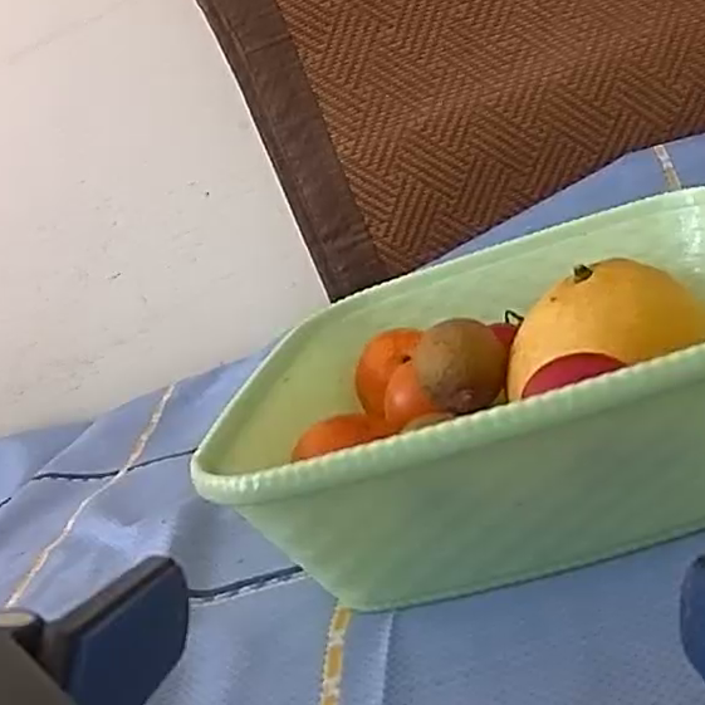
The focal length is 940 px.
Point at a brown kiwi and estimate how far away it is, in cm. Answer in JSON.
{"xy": [461, 362], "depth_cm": 26.1}
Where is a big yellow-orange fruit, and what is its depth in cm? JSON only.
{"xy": [628, 311], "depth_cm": 23.8}
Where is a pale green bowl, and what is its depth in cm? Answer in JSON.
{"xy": [685, 441], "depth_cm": 20.6}
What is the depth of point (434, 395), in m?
0.269
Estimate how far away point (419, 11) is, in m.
0.467
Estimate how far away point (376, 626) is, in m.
0.236
